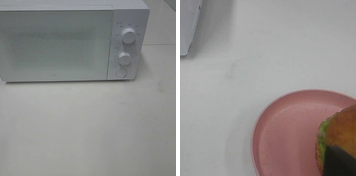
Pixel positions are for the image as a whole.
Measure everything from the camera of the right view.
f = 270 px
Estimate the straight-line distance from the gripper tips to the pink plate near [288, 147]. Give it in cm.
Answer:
28.8cm
